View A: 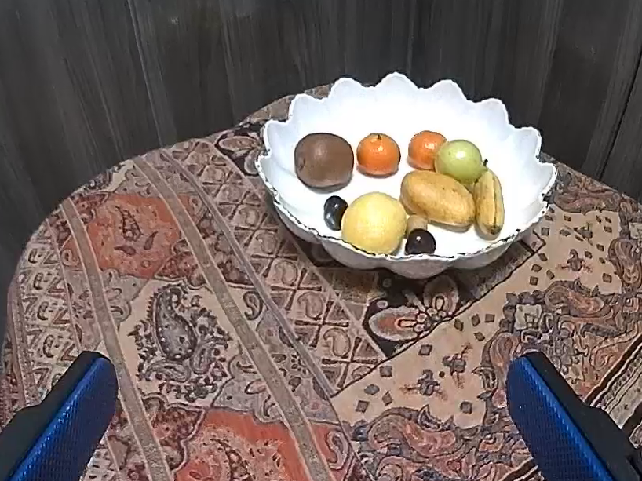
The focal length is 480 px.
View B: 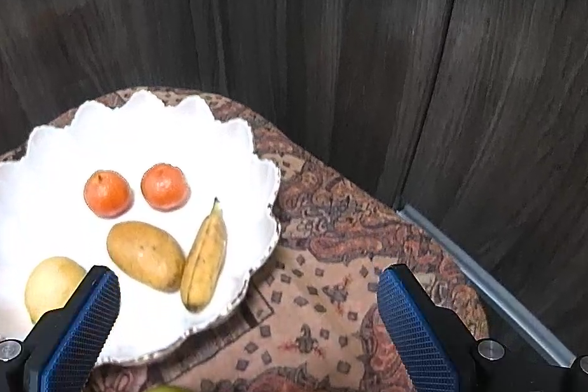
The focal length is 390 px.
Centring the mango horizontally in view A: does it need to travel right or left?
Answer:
Left.
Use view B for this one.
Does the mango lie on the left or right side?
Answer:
Left.
